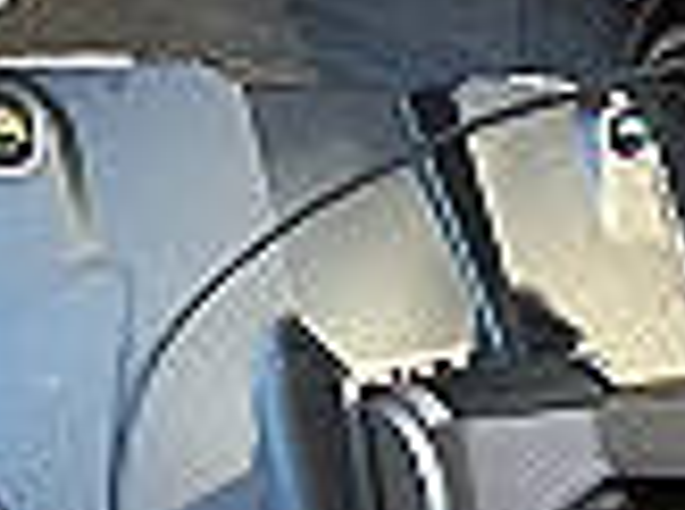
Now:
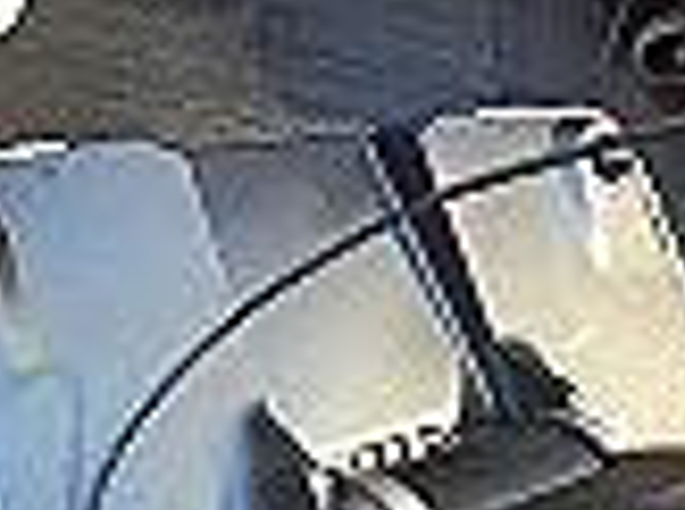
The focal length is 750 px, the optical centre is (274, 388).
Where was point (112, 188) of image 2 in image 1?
[172, 104]
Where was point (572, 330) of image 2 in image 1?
[580, 288]
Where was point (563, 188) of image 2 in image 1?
[581, 157]
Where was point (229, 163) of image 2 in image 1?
[273, 102]
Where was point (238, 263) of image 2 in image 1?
[278, 192]
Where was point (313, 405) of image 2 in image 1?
[339, 325]
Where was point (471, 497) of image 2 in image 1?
[490, 402]
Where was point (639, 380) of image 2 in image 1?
[638, 341]
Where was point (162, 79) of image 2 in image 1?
[205, 36]
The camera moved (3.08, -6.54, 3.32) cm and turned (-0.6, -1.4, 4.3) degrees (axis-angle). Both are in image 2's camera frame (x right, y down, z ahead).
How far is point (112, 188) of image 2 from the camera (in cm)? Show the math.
Same point in image 1: (172, 104)
Lens distortion: small
Without the rotation = (172, 104) rotated by (0.6, 1.4, -4.3) degrees = (169, 104)
Shift in y = 104 − 188 = -84 px
Pixels from centre = 104 − 388 = -284 px
Depth = (focal length × move down − pixels from centre × move ahead) ÷ shift = (750 × (-6.54) − (-284) × 3.32) ÷ (-84) = (-4905 − (-942.88)) ÷ (-84) = -3962.12 ÷ (-84) = 47.2 cm
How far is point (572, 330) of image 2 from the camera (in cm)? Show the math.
Same point in image 1: (580, 288)
Lens distortion: small
Without the rotation = (580, 288) rotated by (0.6, 1.4, -4.3) degrees = (593, 255)
Shift in y = 255 − 330 = -75 px
Pixels from centre = 255 − 388 = -133 px
Depth = (focal length × move down − pixels from centre × move ahead) ÷ shift = (750 × (-6.54) − (-133) × 3.32) ÷ (-75) = (-4905 − (-441.56)) ÷ (-75) = -4463.44 ÷ (-75) = 59.5 cm
